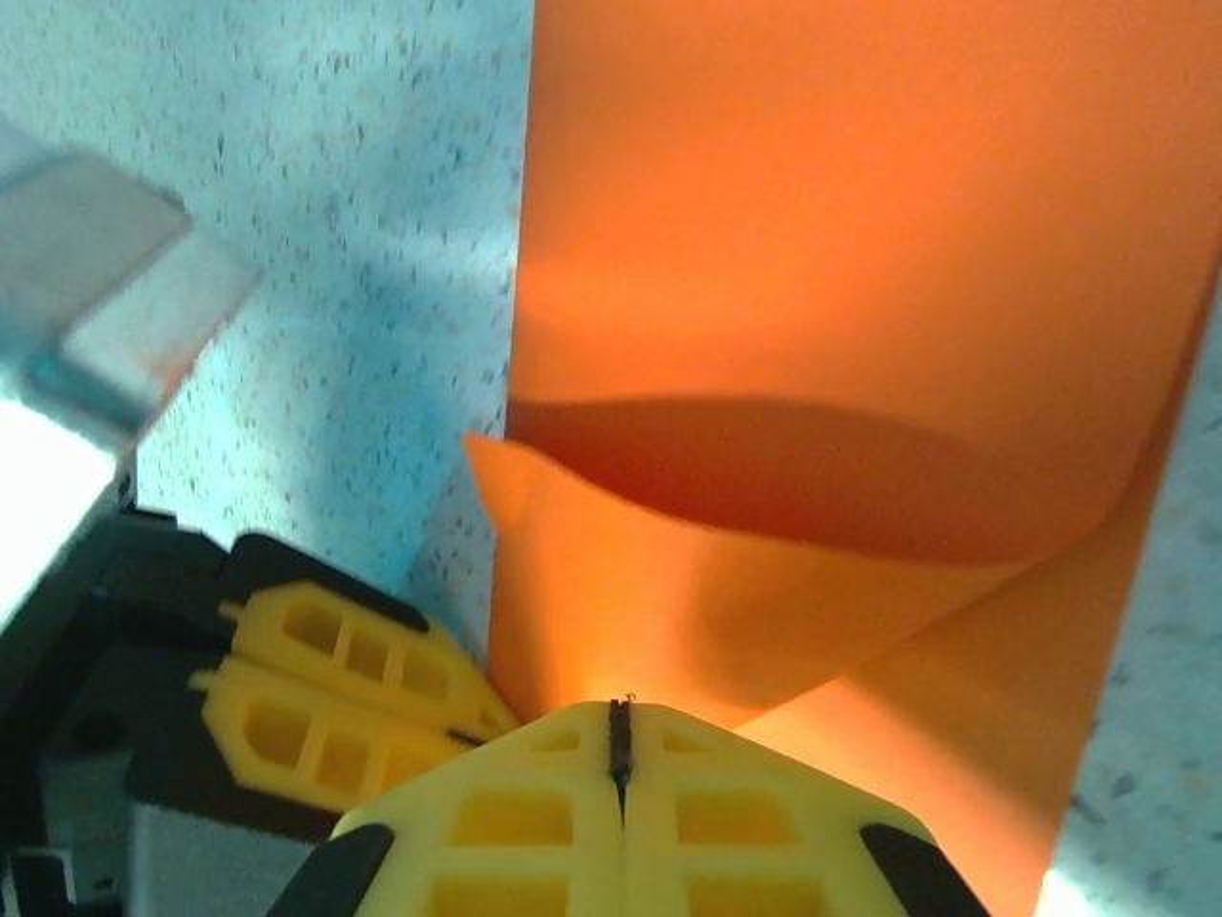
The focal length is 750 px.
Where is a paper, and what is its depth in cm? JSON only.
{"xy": [820, 249], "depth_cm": 10.2}
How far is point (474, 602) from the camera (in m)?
0.154
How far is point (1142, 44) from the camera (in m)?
0.077
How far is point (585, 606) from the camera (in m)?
0.130
